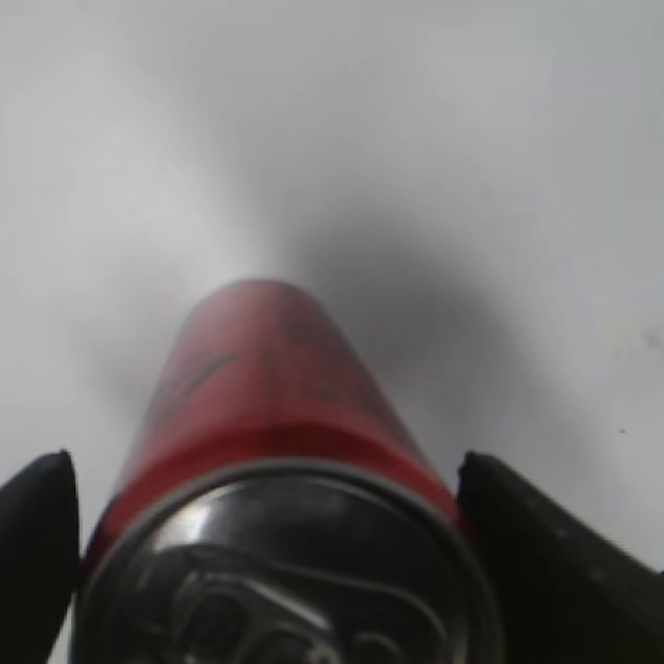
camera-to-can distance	3.4 in.
